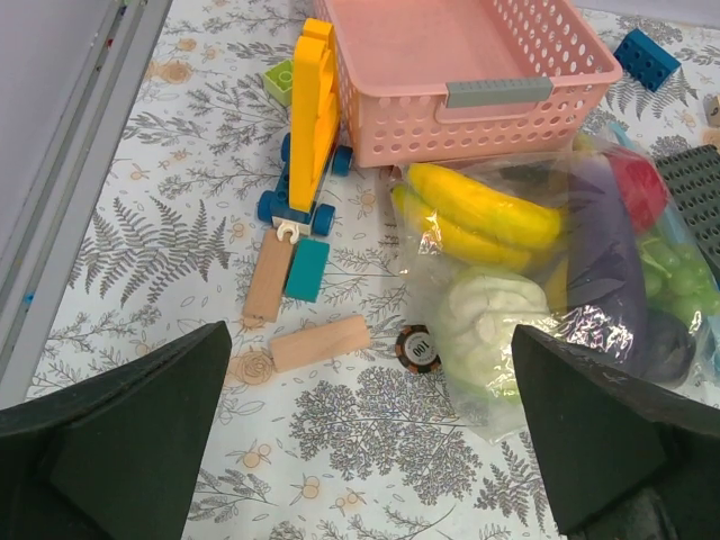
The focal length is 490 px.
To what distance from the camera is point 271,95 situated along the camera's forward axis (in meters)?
0.48

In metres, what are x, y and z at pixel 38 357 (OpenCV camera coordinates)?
(-0.243, 0.066, 0.371)

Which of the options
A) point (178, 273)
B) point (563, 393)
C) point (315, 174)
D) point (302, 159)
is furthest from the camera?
point (178, 273)

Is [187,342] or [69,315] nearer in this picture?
[187,342]

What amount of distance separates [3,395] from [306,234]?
0.26 metres

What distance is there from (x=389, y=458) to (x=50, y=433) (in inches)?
12.27

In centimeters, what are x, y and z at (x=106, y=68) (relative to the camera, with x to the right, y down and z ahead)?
(-25.7, -20.5, 49.7)

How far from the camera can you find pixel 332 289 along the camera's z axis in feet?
1.32

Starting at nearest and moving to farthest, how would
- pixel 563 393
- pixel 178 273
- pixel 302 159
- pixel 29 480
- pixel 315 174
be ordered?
pixel 29 480 < pixel 563 393 < pixel 302 159 < pixel 315 174 < pixel 178 273

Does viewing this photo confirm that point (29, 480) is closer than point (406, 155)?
Yes

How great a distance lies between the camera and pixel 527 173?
0.38 meters

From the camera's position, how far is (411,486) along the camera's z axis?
34.6 centimetres

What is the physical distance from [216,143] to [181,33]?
0.15m

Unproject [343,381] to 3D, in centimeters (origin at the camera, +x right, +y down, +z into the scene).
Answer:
(-1.2, 8.6, 37.3)

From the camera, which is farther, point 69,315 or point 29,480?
point 69,315

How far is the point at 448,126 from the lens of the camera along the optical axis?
36.8 cm

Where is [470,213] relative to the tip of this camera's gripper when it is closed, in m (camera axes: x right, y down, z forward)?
(0.079, -0.062, 0.204)

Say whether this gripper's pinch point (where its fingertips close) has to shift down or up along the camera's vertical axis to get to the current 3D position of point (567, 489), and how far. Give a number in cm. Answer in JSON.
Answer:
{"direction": "down", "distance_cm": 2.9}

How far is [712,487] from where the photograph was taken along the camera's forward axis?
60 millimetres

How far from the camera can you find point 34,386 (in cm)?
35.7

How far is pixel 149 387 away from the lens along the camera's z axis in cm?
9.9

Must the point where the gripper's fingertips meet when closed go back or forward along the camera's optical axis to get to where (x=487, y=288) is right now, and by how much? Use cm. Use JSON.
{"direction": "forward", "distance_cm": 16.4}

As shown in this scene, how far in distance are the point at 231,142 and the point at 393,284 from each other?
203 millimetres

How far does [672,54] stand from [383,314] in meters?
0.47

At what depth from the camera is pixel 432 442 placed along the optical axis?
35.9 cm

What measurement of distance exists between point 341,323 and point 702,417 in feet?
1.02

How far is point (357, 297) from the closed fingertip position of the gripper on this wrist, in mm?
253
